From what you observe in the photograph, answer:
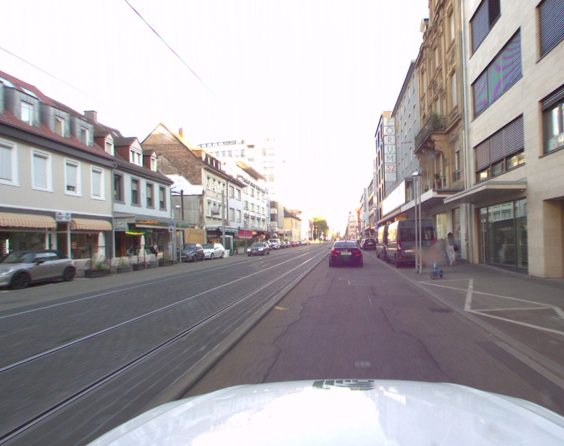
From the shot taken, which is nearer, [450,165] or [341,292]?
[341,292]

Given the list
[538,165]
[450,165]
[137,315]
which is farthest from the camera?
[450,165]

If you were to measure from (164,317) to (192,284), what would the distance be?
5.96 metres

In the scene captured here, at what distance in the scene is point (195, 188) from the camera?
46.6 metres

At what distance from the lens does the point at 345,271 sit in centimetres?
1787

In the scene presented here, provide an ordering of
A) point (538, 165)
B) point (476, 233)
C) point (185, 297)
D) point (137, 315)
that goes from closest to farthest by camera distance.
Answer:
point (137, 315), point (185, 297), point (538, 165), point (476, 233)

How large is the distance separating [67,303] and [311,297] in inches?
247

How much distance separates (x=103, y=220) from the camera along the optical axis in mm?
28121

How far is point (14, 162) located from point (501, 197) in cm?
2350

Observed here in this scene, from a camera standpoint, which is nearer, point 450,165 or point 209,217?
point 450,165

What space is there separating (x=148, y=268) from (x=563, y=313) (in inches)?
911

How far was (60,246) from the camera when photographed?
95.4ft

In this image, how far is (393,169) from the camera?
43701 mm

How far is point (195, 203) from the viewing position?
4638 centimetres

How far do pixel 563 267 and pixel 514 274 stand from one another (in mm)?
2075

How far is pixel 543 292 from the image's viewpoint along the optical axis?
8.92m

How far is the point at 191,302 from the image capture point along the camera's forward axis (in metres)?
9.55

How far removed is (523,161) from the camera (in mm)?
13081

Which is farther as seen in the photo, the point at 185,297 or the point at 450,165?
the point at 450,165

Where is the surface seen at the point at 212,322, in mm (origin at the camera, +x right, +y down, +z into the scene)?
(-1192, 1777, 6989)

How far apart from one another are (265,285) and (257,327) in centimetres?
605

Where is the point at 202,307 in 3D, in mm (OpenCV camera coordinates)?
(-1684, 1863, 8700)

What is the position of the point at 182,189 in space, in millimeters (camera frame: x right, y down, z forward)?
(-11233, -3822, 46824)
